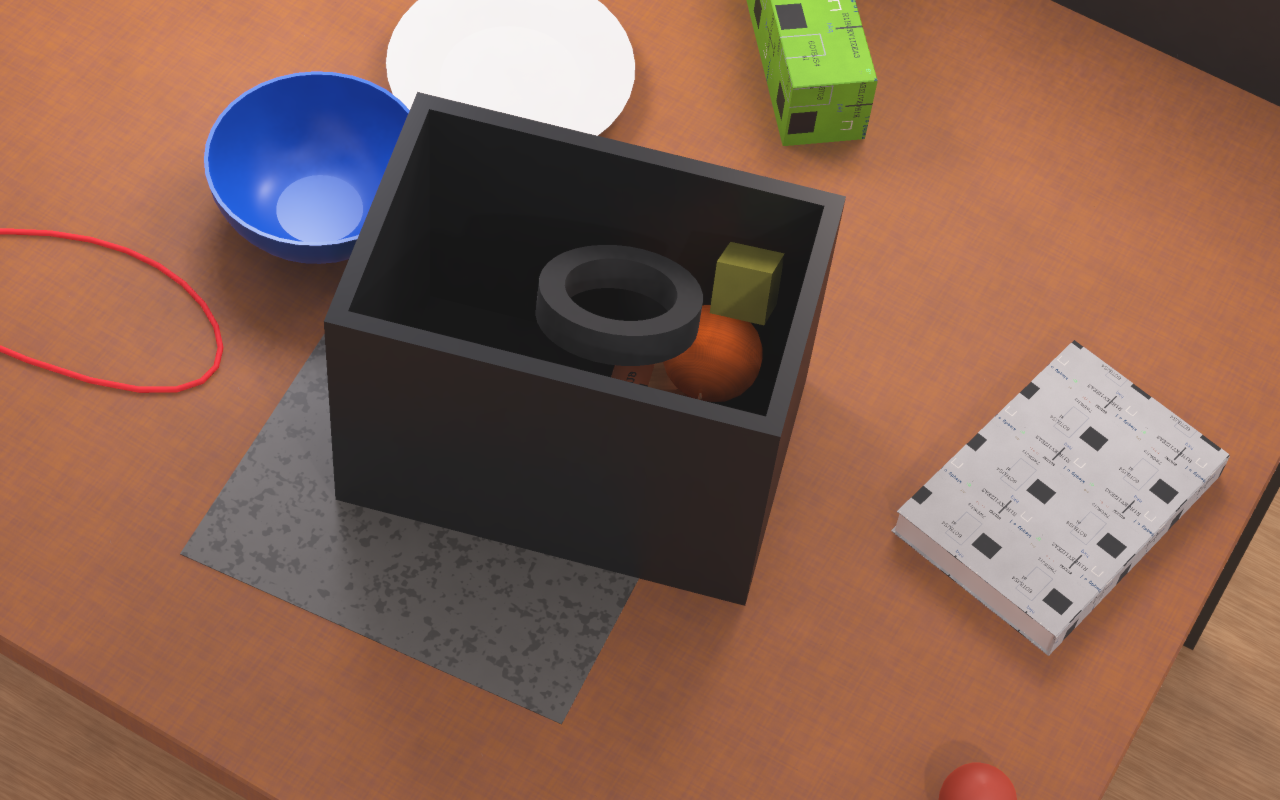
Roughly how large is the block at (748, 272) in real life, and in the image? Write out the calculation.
Physical span ≈ 5.1 cm
Endpoints: (738, 319), (754, 247)
Span in pixels = √((754 - 738)² + (319 - 247)²) = 74 px
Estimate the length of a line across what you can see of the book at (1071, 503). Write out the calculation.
Physical span ≈ 14.7 cm
Endpoints: (988, 424), (1135, 564)
Span in pixels = √((1135 - 988)² + (564 - 424)²) = 203 px
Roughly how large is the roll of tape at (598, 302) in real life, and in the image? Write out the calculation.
Physical span ≈ 10.9 cm
Endpoints: (537, 295), (700, 315)
Span in pixels = √((700 - 537)² + (315 - 295)²) = 164 px
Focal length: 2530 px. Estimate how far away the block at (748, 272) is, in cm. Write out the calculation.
Depth = focal length × physical span / span in pixels = 2530 × 5.1 / 74 = 174.4 cm
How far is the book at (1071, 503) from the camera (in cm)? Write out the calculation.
Depth = focal length × physical span / span in pixels = 2530 × 14.7 / 203 = 183.2 cm
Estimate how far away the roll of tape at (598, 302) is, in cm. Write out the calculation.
Depth = focal length × physical span / span in pixels = 2530 × 10.9 / 164 = 168.2 cm
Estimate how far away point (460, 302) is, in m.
1.89
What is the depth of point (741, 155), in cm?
199.4
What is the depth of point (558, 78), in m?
2.02
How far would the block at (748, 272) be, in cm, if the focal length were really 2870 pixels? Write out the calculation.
Depth = focal length × physical span / span in pixels = 2870 × 5.1 / 74 = 197.8 cm
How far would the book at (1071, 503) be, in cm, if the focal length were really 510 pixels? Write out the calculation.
Depth = focal length × physical span / span in pixels = 510 × 14.7 / 203 = 36.9 cm
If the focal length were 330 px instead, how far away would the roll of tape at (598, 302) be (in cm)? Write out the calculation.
Depth = focal length × physical span / span in pixels = 330 × 10.9 / 164 = 21.9 cm
